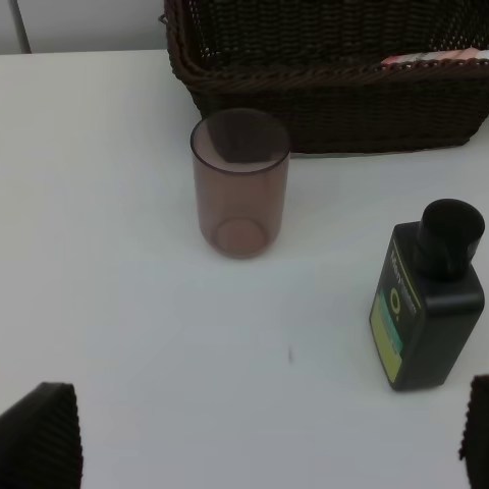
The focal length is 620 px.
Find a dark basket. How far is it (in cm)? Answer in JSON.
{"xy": [295, 60], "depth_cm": 62.6}
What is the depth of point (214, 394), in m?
0.401
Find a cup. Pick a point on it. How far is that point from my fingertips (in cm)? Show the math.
Where the fingertips would meet: at (271, 399), depth ≈ 12.4 cm
Cup: at (239, 145), depth ≈ 43.8 cm
Ahead = object depth - fingertip depth = 43.8 - 12.4 = 31.4 cm
Right of the fingertips ≈ -1.4 cm
Down from the fingertips ≈ -10.3 cm
Straight-line distance = sqrt(ahead^2 + right^2 + down^2) = sqrt(31.4^2 + (-1.4)^2 + (-10.3)^2) = 33.1 cm
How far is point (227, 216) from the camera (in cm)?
43.2
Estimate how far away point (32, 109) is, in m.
0.576
